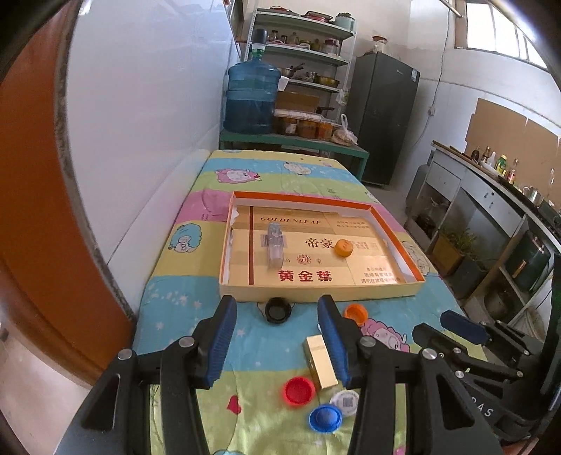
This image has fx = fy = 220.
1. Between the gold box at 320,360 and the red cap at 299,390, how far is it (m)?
0.037 m.
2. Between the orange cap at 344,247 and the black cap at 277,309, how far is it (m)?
0.159 m.
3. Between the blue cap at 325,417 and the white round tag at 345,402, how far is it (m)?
0.025 m.
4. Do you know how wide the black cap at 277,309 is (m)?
0.030 m.
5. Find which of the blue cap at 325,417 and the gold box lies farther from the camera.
The gold box.
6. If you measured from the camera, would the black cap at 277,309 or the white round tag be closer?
The white round tag.
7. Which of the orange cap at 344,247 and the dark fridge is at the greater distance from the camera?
The dark fridge.
